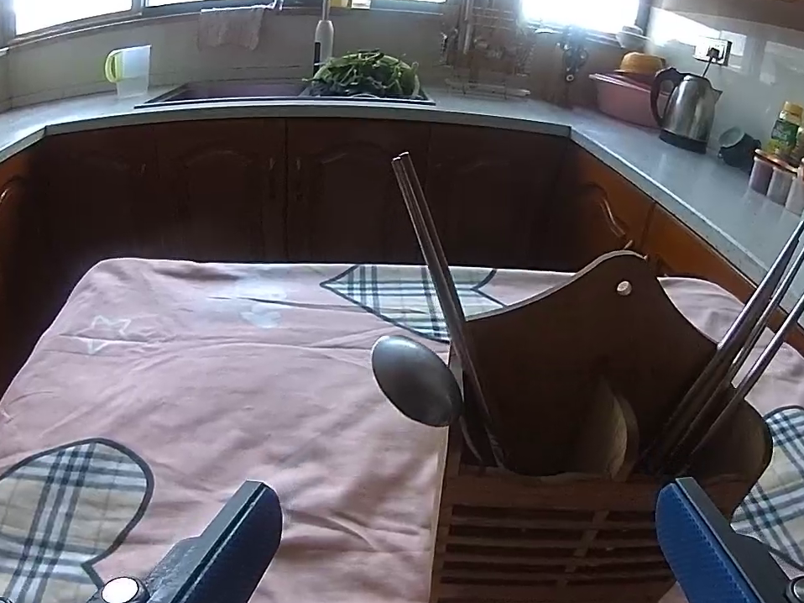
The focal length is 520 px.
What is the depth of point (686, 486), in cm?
10.6
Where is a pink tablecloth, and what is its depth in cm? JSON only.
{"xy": [195, 395], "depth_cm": 35.6}
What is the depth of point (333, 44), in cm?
144.2
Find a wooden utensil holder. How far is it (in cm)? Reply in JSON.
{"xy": [572, 505], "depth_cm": 20.7}
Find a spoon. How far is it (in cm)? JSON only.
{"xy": [417, 379], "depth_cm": 16.2}
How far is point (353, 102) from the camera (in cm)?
116.0
